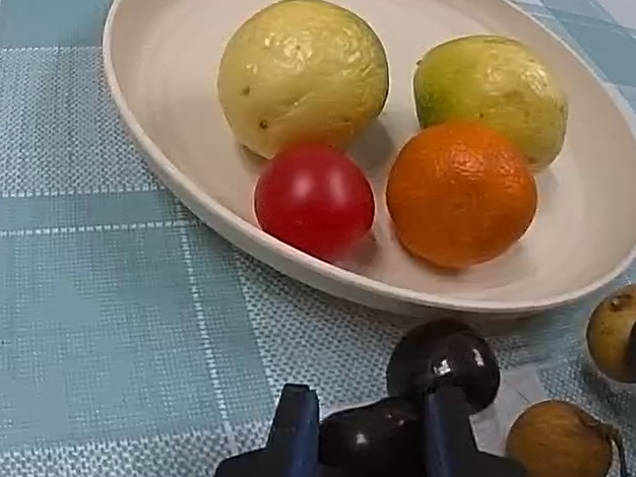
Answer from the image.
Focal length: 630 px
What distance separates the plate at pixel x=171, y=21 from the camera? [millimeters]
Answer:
About 206 mm
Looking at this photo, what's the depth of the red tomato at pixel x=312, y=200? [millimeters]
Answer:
About 147 mm
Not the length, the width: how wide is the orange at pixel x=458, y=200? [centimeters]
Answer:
About 3.9 cm
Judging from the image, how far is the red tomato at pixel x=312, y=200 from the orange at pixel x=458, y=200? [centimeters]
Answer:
About 3.9 cm
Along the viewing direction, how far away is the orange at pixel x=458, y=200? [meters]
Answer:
About 0.160 m
